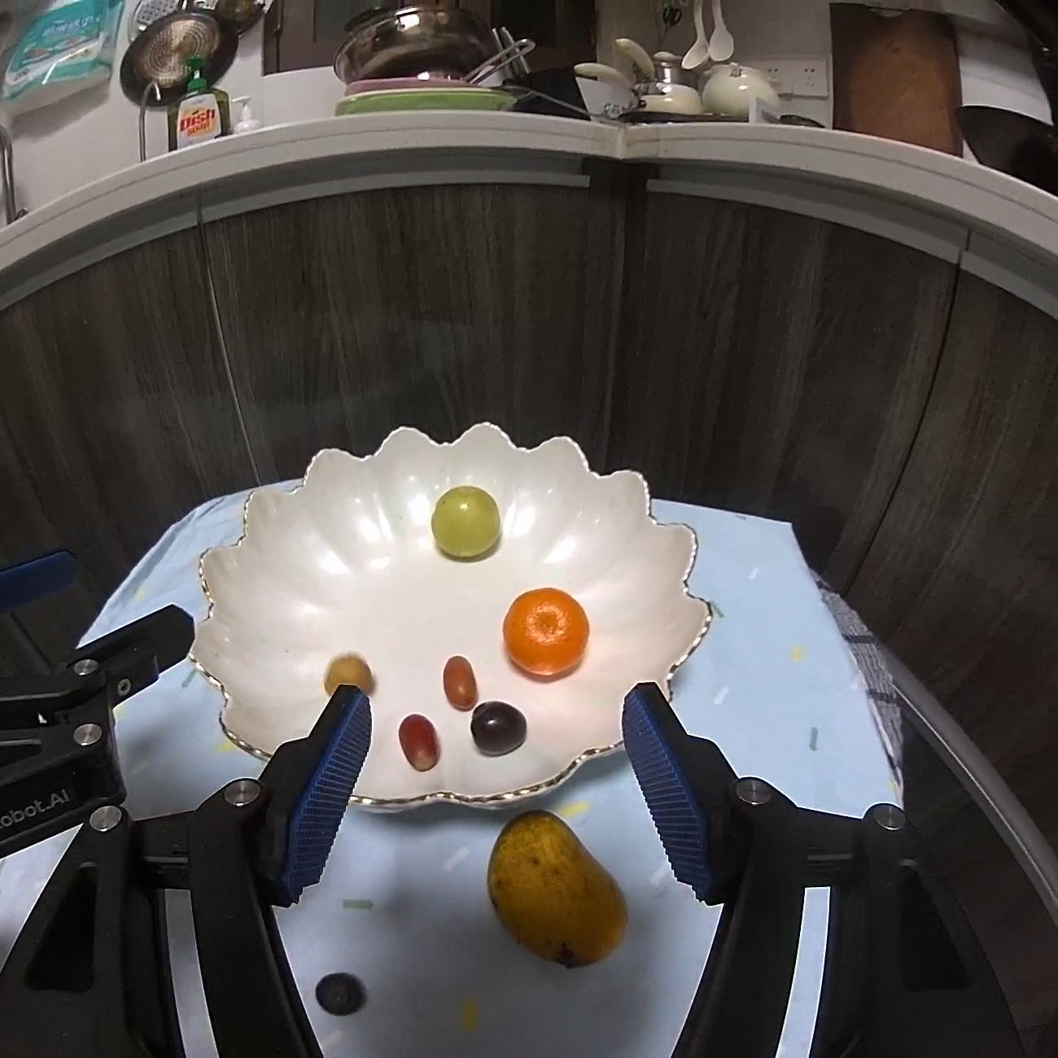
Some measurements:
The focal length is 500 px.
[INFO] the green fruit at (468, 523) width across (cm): 5
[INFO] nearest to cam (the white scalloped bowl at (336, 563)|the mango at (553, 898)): mango
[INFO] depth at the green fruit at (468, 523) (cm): 33
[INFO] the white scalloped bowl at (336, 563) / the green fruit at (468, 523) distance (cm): 10
